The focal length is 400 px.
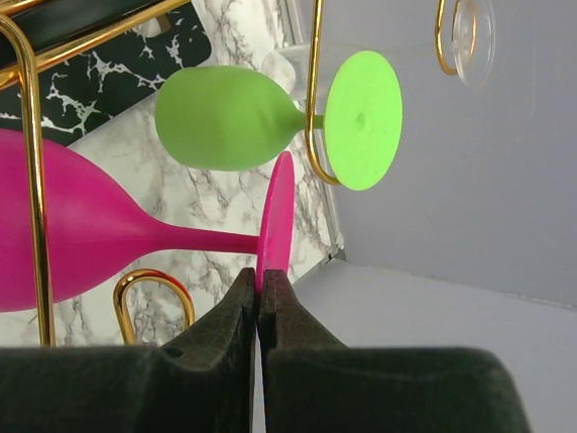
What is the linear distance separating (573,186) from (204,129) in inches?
16.83

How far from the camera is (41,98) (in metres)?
0.34

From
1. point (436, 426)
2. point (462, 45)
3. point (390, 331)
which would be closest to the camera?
point (436, 426)

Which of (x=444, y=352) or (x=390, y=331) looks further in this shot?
(x=390, y=331)

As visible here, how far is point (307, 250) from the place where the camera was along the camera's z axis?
2.143 ft

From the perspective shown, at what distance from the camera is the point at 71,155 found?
15.4 centimetres

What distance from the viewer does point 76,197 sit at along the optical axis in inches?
5.60

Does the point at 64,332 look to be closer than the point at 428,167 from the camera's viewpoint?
Yes

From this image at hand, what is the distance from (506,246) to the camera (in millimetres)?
539

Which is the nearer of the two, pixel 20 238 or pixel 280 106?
pixel 20 238

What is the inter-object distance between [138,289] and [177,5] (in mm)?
359

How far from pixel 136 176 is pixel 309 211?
298 mm

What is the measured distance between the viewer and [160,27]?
409mm

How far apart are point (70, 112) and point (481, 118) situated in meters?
0.46

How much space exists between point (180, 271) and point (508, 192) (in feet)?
1.39

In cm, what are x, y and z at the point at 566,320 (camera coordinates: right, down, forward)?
(35.2, 13.2, 50.1)

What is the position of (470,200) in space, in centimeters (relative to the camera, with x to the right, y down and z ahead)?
(24.8, -2.2, 54.5)

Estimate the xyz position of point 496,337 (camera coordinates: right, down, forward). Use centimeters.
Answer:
(26.5, 15.4, 50.3)

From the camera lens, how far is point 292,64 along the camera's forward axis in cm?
57.2

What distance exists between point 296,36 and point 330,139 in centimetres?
45.9

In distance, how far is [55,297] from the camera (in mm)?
148

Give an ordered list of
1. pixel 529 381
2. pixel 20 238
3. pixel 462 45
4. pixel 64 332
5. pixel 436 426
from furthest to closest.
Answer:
pixel 529 381, pixel 64 332, pixel 462 45, pixel 20 238, pixel 436 426

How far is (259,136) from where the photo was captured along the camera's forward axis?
25.3 centimetres
